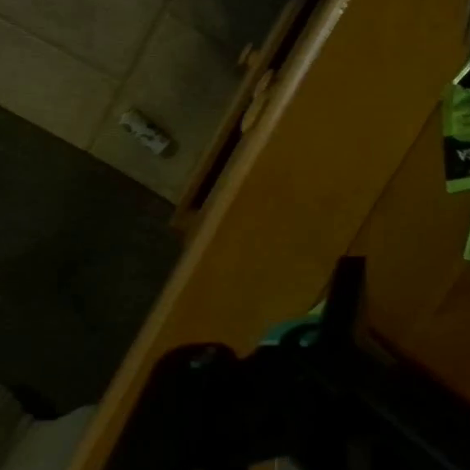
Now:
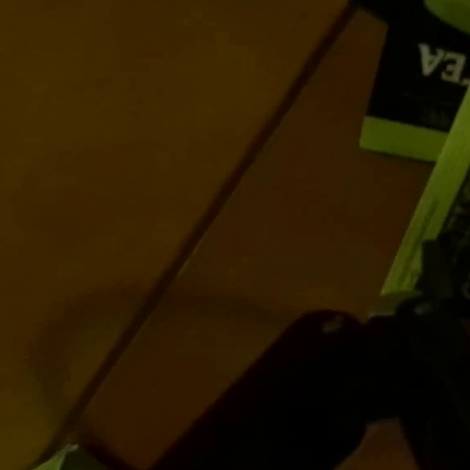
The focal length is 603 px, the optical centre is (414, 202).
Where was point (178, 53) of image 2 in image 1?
[378, 123]
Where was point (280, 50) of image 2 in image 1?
[415, 118]
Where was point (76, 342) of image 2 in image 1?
[333, 248]
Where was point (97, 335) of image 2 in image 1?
[342, 244]
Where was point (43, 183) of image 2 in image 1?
[326, 180]
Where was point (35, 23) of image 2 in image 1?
[329, 119]
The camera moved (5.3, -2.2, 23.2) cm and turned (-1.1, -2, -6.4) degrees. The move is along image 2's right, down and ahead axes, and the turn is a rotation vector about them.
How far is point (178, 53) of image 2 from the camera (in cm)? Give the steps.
Match in image 1: (378, 123)
Lens distortion: small
Without the rotation = (378, 123) rotated by (1.1, 2, 6.4) degrees = (409, 109)
Shift in x = 409 - 178 = 231 px
Pixels from centre = 409 - 414 = -5 px
Depth = (focal length * move right - pixels from centre * move ahead) / shift = (603 * 5.3 - (-5) * 23.2) / 231 = (3195.9 - (-116)) / 231 = 3311.9 / 231 = 14.3 cm
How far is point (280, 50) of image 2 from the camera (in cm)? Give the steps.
Match in image 1: (415, 118)
Lens distortion: small
Without the rotation = (415, 118) rotated by (1.1, 2, 6.4) degrees = (446, 108)
Shift in x = 446 - 280 = 166 px
Pixels from centre = 446 - 414 = 32 px
Depth = (focal length * move right - pixels from centre * move ahead) / shift = (603 * 5.3 - 32 * 23.2) / 166 = (3195.9 - 742.4) / 166 = 2453.5 / 166 = 14.8 cm
